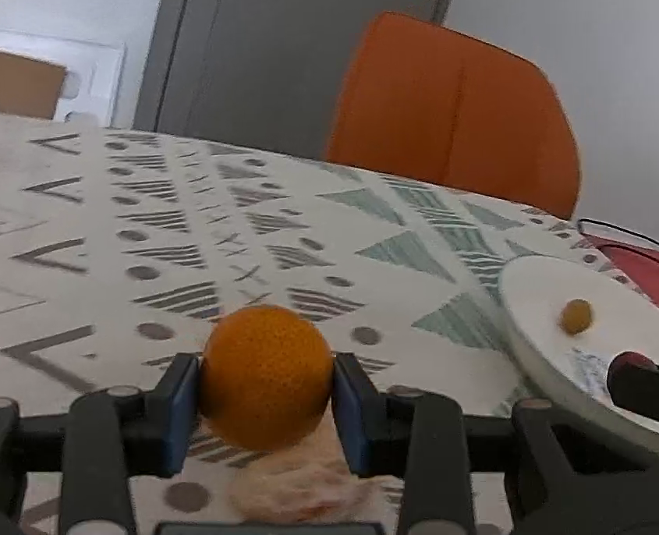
Input: Please estimate how far the orange at pixel [267, 381] lies from pixel [184, 82].
Output: 163.6 centimetres
Input: Let me know the depth of the orange at pixel [267, 381].
Output: 13.2 centimetres
Input: What's the depth of pixel [381, 441] in this frame?
Output: 10.3 centimetres
Input: What's the camera's distance to pixel [641, 501]?
Output: 6.4 centimetres
Input: Need to know the nearer one: pixel [60, 279] or pixel [184, 1].
Output: pixel [60, 279]
